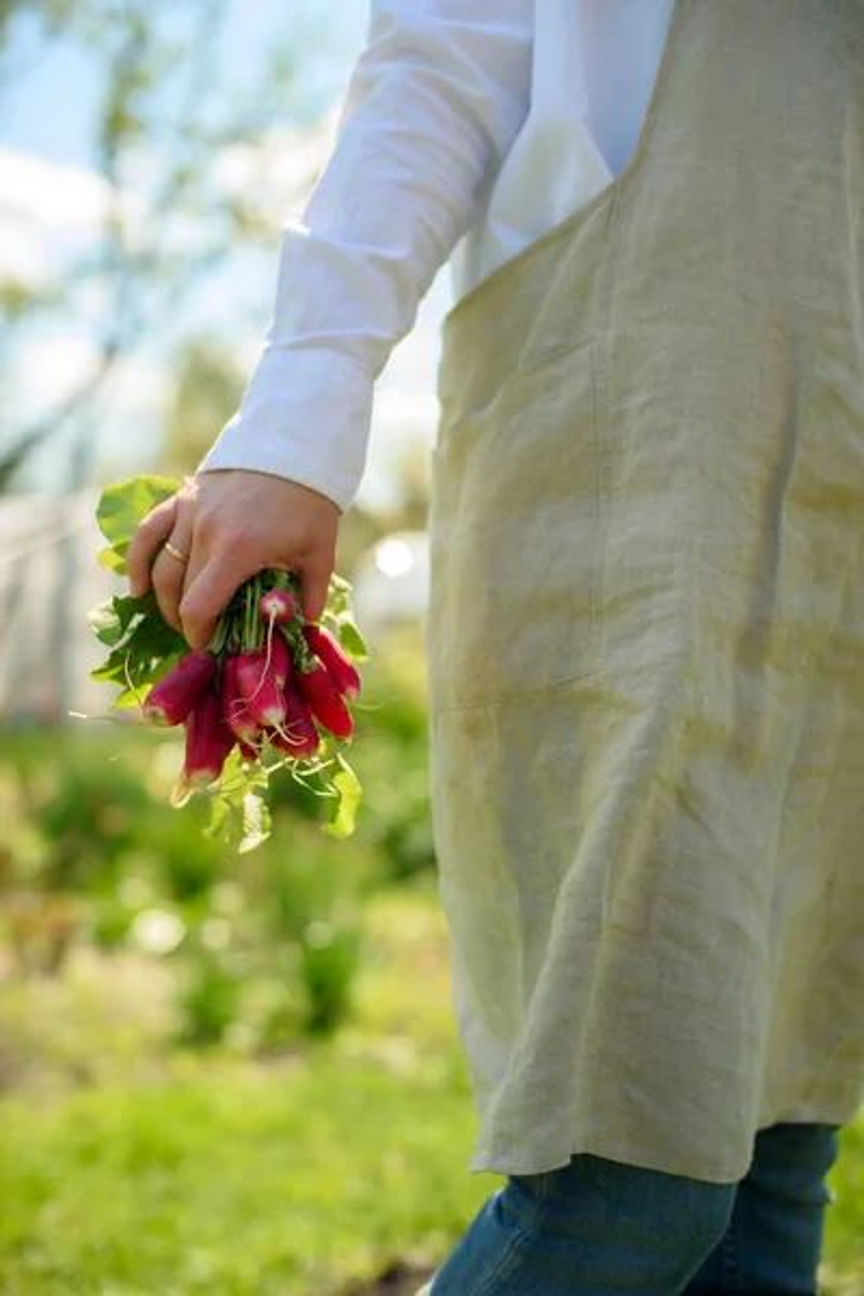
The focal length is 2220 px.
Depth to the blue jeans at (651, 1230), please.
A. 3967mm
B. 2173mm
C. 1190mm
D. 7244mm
C
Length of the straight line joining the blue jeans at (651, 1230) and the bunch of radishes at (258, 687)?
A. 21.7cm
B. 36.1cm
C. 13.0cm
B
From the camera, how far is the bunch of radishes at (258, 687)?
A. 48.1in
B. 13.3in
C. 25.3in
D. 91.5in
A
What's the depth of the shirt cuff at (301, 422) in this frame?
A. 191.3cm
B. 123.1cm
B
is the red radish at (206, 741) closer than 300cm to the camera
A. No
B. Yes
B
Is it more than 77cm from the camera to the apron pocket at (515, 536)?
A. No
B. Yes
B
